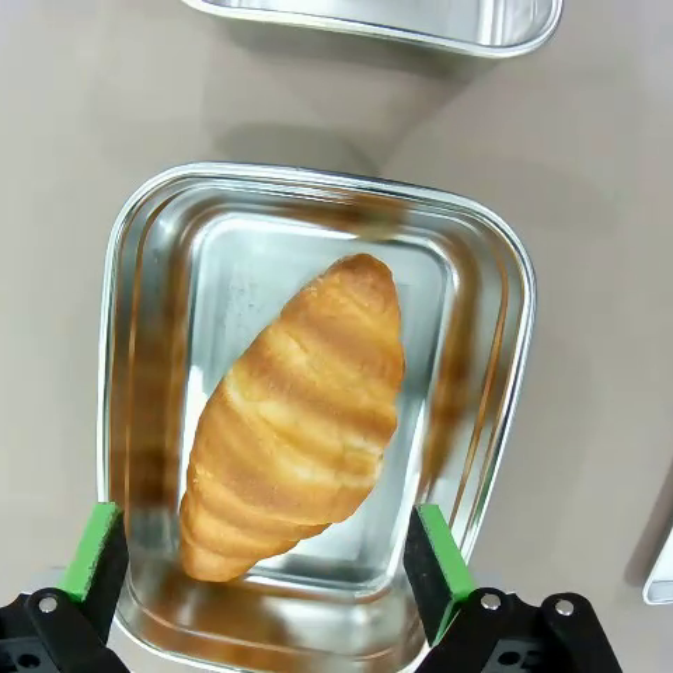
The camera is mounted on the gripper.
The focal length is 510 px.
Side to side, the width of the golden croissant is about 7 cm.
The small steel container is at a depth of 16 cm.
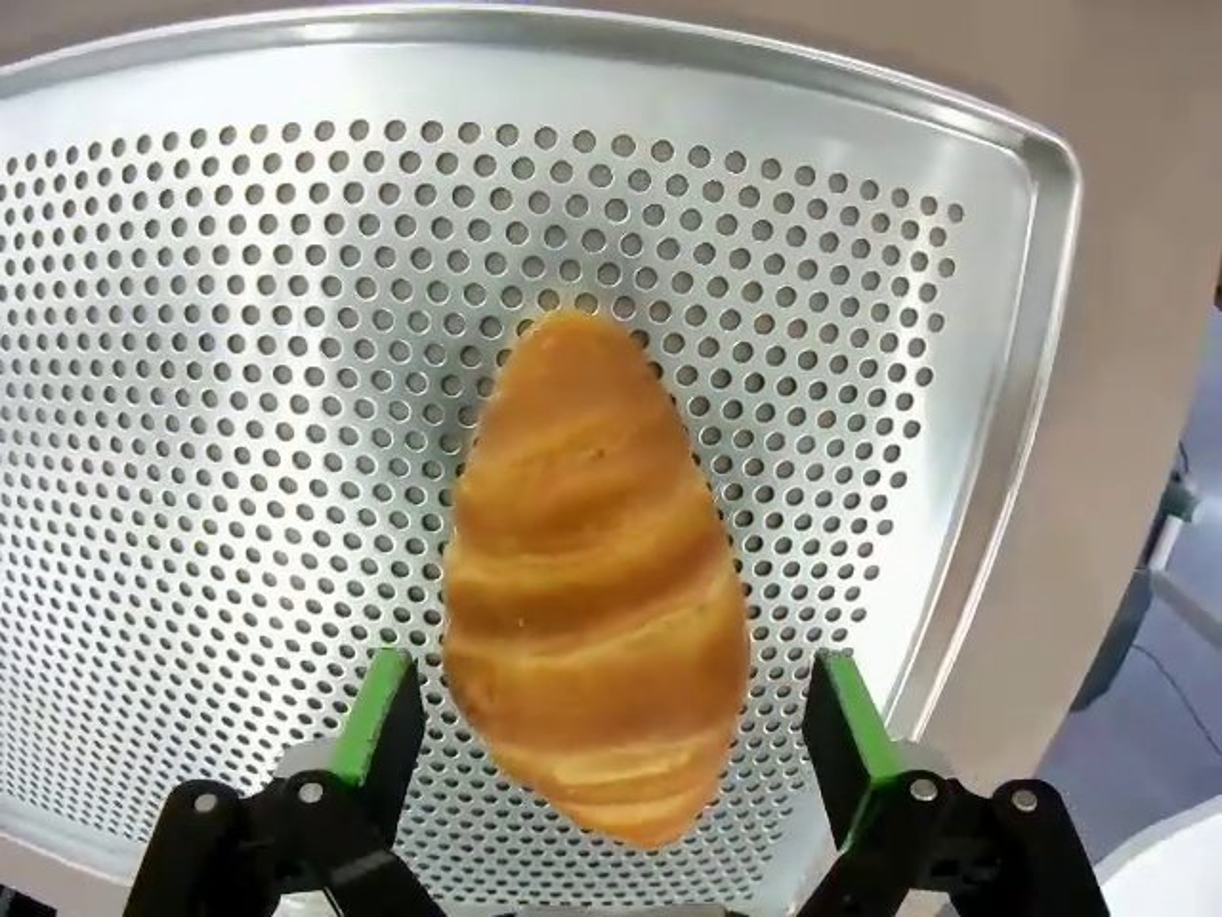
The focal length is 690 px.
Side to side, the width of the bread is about 6 cm.
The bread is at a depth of 13 cm.
